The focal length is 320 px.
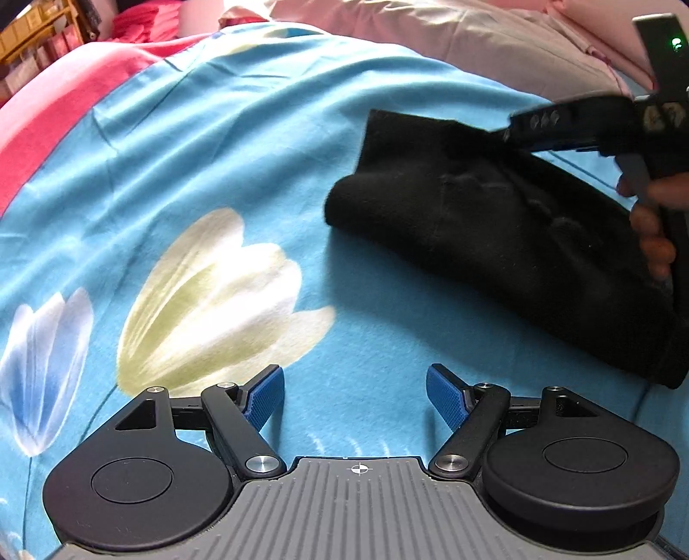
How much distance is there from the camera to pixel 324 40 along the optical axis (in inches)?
12.02

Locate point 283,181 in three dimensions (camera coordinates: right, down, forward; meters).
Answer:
(-0.048, -0.073, 0.206)

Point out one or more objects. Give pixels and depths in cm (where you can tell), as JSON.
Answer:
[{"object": "black pants", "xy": [495, 224]}, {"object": "red cloth", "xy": [138, 26]}, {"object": "blue flowered blanket", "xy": [215, 150], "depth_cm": 21.3}]

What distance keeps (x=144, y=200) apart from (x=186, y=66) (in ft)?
0.682

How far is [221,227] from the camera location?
0.189m

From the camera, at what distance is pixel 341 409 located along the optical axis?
140 millimetres

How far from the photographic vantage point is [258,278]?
17.5cm

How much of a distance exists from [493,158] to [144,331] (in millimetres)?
254

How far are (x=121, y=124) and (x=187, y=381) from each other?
26.1cm

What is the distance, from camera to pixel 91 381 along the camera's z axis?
0.431ft

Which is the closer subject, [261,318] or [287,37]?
[261,318]

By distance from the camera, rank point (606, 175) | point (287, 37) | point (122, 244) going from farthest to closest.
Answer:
point (287, 37), point (606, 175), point (122, 244)

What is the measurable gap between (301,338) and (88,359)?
0.135m

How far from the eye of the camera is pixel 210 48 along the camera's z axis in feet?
0.942

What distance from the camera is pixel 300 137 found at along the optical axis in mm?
217

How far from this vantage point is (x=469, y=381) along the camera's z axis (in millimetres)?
152

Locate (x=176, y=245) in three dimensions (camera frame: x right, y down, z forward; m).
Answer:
(-0.114, -0.027, 0.180)

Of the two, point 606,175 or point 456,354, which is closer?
point 456,354
